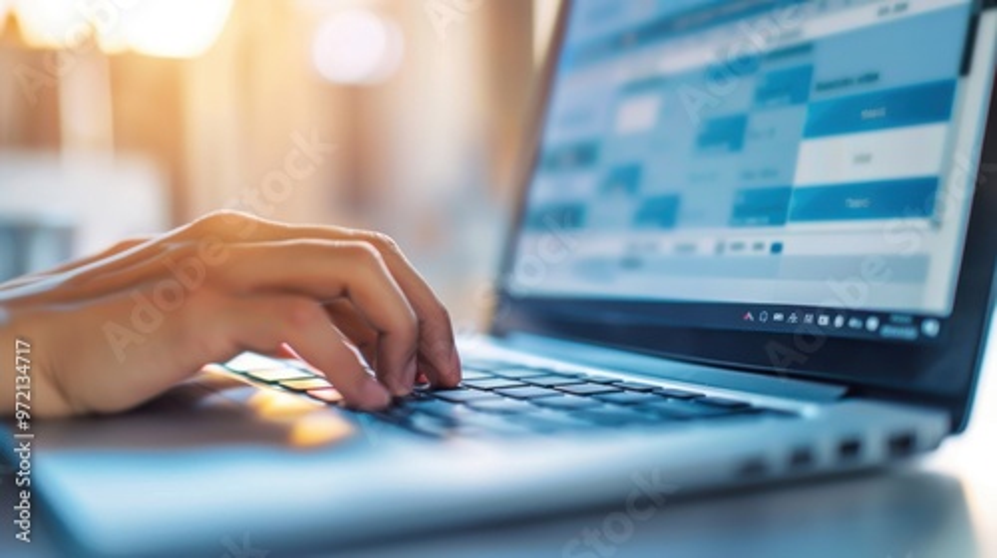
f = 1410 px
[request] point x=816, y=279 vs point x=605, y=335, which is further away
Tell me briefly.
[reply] Point x=605, y=335 sits farther back.
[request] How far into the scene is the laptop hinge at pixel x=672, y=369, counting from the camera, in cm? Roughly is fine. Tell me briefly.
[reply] About 65 cm.
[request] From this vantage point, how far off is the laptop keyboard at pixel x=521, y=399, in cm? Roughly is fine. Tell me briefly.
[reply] The depth is 56 cm.
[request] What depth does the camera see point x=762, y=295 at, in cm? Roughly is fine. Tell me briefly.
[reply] It's about 61 cm away.
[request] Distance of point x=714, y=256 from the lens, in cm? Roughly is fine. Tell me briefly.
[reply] Looks like 65 cm.
